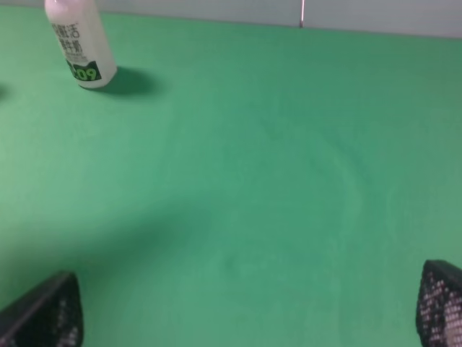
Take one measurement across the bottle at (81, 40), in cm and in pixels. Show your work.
True span ≈ 5.6 cm
Edge pixels: (62, 47), (105, 33)
Span in the image = √((105 − 62)² + (47 − 33)²) = 45 px
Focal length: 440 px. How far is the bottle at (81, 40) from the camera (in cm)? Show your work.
Distance = focal length × true span ÷ span in the image = 440 × 5.6 ÷ 45 = 54.8 cm
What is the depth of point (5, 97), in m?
0.586
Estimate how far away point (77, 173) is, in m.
0.491
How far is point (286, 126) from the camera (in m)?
0.523
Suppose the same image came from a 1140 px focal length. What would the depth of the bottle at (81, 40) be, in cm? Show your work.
Distance = focal length × true span ÷ span in the image = 1140 × 5.6 ÷ 45 = 141.9 cm
